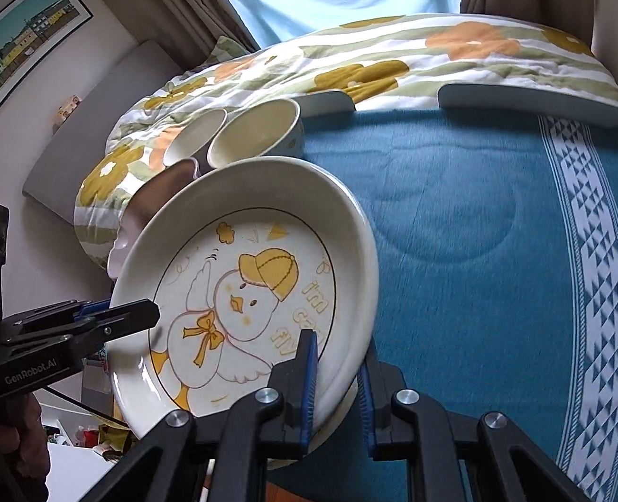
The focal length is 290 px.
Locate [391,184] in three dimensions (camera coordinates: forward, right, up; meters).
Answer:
(0.258, 0.075, 0.062)

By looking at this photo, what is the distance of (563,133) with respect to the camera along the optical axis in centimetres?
20.3

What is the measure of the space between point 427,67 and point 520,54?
302mm

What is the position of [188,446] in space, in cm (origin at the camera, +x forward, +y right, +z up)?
(5.7, -3.2, -4.9)

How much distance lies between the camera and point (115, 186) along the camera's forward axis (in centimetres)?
80.7

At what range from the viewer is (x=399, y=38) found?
2.368 ft

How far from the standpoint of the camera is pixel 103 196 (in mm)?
808

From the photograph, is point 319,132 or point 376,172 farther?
point 319,132

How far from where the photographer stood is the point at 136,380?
0.450 ft

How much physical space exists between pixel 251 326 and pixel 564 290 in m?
0.218

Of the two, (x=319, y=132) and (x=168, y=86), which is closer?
(x=319, y=132)

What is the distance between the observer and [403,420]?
67mm

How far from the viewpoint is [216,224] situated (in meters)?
0.184

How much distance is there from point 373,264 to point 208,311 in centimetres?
10.1

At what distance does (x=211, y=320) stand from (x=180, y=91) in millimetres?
1348

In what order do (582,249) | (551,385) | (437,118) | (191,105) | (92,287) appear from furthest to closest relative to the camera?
1. (92,287)
2. (191,105)
3. (437,118)
4. (582,249)
5. (551,385)

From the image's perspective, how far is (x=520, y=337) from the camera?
154 millimetres

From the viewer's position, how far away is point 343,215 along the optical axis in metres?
0.129

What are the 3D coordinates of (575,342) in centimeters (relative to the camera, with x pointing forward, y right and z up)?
(13.2, 18.5, -6.2)

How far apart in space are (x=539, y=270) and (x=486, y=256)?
4.6 cm

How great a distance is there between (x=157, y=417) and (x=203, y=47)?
1.794m

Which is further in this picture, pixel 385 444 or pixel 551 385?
pixel 551 385

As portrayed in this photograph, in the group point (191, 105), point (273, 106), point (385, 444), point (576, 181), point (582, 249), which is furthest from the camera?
point (191, 105)
